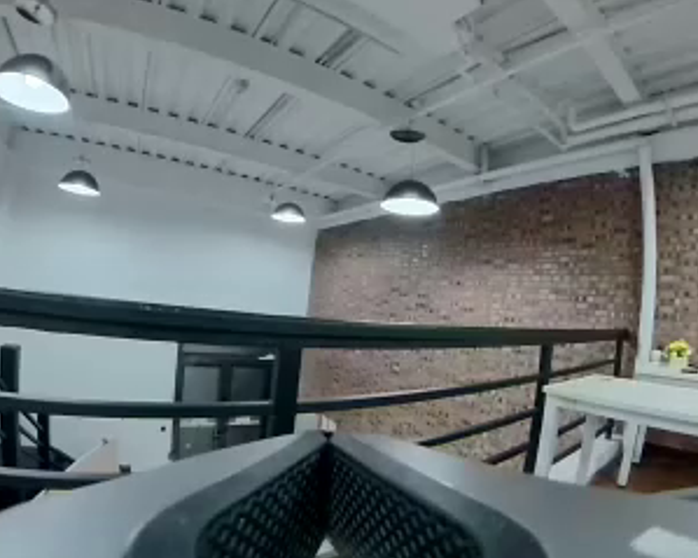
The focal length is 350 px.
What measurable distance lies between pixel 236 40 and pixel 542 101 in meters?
2.475

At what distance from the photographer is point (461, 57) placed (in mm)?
2380

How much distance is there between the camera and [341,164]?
192.01 inches

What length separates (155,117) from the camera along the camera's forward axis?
351.0 cm

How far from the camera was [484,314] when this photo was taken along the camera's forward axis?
375.5 centimetres

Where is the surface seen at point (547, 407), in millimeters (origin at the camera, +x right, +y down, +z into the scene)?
(827, 532, 1335)

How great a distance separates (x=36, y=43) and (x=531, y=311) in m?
5.297

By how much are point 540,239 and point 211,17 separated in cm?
351.6

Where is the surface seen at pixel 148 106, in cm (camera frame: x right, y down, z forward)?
(-225.2, -197.0, 338.6)

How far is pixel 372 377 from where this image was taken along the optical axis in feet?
16.401

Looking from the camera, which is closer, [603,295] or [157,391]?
[603,295]

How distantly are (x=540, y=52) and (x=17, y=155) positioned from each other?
611.0 cm

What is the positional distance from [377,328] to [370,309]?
14.014 ft

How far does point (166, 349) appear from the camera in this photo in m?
4.818

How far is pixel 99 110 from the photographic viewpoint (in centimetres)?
316.1

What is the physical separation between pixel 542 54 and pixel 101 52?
3.488 meters

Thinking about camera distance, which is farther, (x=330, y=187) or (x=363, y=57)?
(x=330, y=187)

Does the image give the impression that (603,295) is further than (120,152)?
No

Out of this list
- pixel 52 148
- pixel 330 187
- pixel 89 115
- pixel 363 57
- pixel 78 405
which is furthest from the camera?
pixel 330 187

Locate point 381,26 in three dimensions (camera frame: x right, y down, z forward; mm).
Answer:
(219, -1528, 1869)

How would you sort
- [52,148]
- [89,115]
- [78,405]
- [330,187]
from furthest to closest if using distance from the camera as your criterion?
[330,187] → [52,148] → [89,115] → [78,405]

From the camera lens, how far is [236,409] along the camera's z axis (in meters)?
0.784

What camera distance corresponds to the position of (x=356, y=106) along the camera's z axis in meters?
2.885
